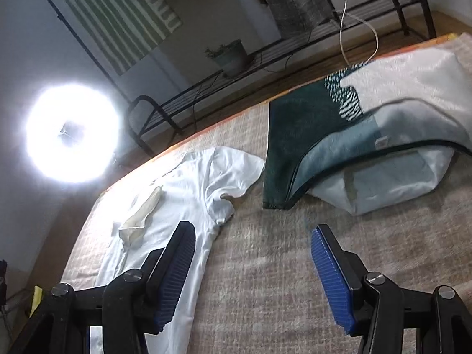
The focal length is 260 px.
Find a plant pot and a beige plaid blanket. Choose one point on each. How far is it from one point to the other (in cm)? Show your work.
Plant pot: pixel (234, 60), depth ≈ 103.0 cm
Beige plaid blanket: pixel (250, 332), depth ≈ 21.0 cm
Difference across the image ≈ 58.7 cm
Depth difference = 103.0 - 21.0 = 82.0 cm
Distance = √(difference across the image² + depth difference²) = √(58.7² + 82.0²) = 100.8 cm
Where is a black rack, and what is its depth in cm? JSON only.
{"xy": [290, 47], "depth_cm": 102.1}
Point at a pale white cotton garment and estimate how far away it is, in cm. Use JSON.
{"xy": [192, 190], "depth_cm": 44.1}
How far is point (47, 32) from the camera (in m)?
1.16
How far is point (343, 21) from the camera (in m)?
0.90
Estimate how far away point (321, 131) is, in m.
0.30
